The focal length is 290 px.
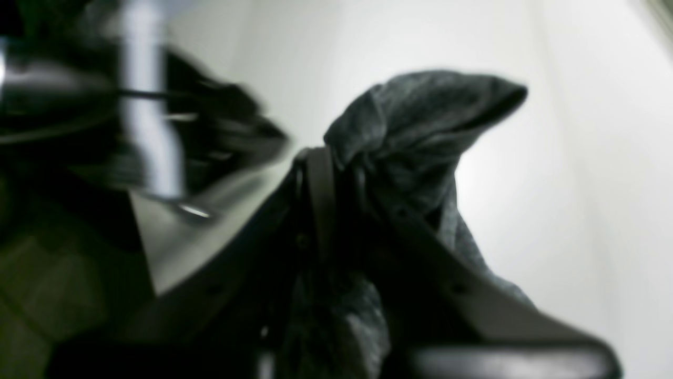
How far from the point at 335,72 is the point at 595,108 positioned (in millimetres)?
276

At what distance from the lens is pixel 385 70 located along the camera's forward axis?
295 millimetres

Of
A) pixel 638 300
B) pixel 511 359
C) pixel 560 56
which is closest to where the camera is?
pixel 511 359

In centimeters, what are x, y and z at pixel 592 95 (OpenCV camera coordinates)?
(27.4, -10.1, 30.6)

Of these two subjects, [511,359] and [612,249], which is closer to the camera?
[511,359]

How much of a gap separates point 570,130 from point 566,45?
11.5 centimetres

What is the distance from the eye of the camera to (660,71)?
326 mm

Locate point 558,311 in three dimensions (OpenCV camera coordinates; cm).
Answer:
(17.7, 9.7, 22.9)

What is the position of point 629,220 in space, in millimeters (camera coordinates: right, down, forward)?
(268, 28, 260)

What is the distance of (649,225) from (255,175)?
0.360 m

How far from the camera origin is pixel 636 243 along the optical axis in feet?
0.831

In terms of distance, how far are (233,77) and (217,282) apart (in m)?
0.265

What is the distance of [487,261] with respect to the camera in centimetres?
23.8

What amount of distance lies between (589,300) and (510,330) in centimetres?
26.8

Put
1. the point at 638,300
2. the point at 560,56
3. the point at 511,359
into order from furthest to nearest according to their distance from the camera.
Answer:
the point at 560,56 > the point at 638,300 > the point at 511,359

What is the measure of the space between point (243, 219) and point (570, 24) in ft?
1.412

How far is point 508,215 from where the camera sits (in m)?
0.253

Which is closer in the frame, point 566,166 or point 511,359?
point 511,359

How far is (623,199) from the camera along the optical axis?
0.267 meters

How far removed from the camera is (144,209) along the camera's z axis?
23.1 centimetres

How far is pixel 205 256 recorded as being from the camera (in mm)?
222

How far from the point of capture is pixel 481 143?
27.5cm

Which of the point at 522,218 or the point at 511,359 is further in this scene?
the point at 522,218
